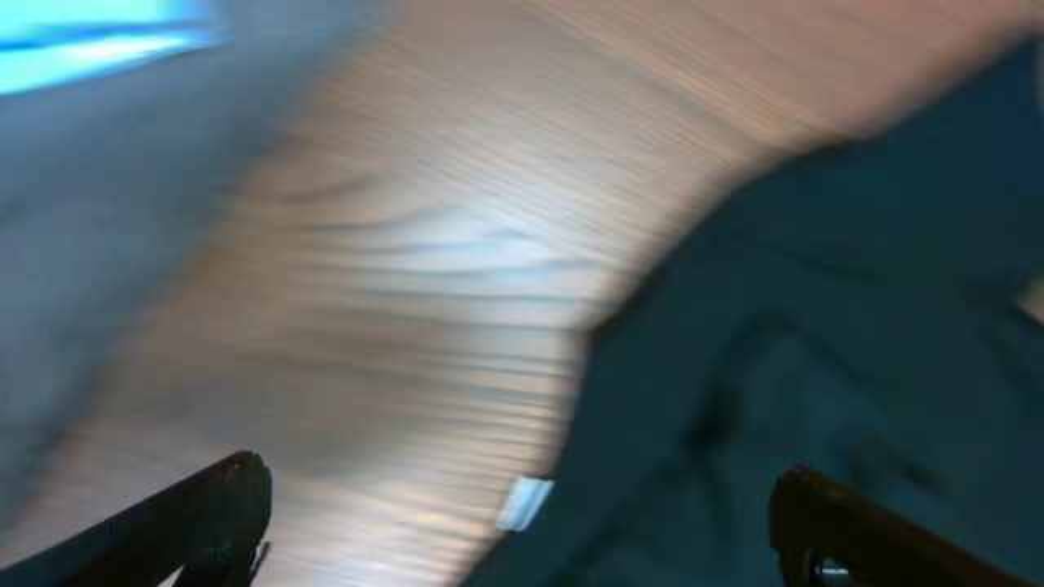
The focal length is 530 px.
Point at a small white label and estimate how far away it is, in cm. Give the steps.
Location: (530, 489)
Endpoints: (510, 530), (535, 479)
Span in the image = √((535 - 510)² + (530 - 479)²) = 57 px
Real span ≈ 2.6 cm
Depth = focal length × real span / span in the image = 530 × 2.6 / 57 = 24.2 cm
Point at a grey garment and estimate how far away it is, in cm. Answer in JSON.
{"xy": [128, 145], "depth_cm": 18.5}
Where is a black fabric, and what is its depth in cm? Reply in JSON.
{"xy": [821, 343], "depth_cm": 28.3}
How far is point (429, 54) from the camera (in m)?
0.212
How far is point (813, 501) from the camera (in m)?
0.082
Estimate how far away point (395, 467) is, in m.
0.225
